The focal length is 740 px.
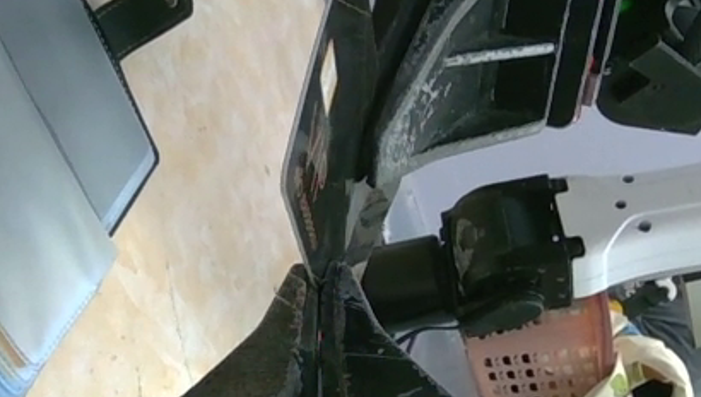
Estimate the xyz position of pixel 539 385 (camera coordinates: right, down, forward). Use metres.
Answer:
(0.230, 0.228, 0.916)

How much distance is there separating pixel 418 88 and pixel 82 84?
0.139 meters

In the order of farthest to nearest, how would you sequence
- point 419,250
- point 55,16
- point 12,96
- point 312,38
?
point 312,38 → point 419,250 → point 55,16 → point 12,96

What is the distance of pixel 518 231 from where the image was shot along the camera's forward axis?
0.469 meters

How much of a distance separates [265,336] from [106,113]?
0.182 meters

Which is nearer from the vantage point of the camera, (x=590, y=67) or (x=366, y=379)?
(x=366, y=379)

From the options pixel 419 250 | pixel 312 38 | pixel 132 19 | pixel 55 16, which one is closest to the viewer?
pixel 55 16

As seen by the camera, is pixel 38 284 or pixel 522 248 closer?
pixel 38 284

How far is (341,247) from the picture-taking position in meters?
0.152

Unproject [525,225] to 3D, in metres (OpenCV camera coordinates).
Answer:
(0.110, 0.016, 0.470)

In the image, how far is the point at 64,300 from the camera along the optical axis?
20.6 centimetres

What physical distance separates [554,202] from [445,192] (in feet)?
1.188

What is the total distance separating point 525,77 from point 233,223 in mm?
196

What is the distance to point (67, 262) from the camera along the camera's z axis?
0.211 metres

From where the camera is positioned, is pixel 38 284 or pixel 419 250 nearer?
pixel 38 284

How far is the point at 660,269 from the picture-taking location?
1.520ft

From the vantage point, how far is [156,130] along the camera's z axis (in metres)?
0.312

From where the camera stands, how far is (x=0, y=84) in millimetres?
205

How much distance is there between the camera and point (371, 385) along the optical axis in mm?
85

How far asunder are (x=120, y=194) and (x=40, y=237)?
0.058 m

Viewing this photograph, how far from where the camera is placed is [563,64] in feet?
0.690

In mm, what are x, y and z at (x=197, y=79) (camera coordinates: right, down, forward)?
(-76, -59, 362)

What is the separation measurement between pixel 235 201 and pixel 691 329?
840mm
